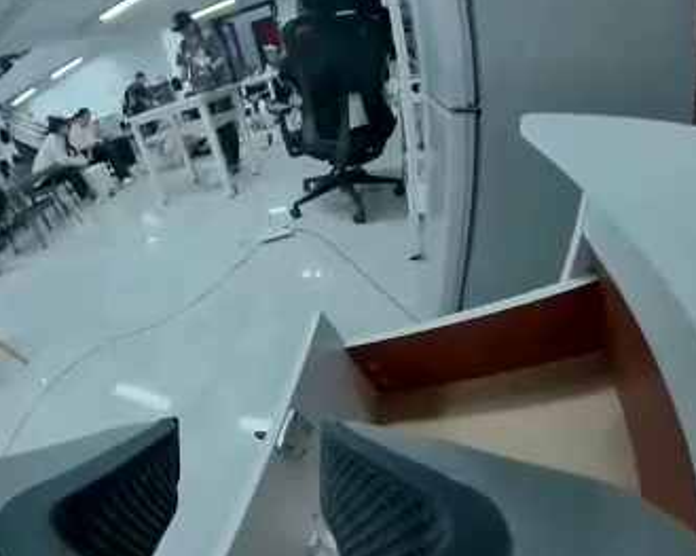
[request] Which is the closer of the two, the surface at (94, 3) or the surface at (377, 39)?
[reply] the surface at (377, 39)
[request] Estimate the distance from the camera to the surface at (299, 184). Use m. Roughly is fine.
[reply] 2.3 m
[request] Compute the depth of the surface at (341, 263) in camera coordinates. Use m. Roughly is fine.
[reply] 1.5 m
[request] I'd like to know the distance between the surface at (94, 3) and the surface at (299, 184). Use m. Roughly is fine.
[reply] 4.1 m
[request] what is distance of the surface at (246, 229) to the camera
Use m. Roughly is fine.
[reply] 1.8 m
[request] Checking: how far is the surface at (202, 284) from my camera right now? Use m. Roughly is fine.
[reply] 1.4 m
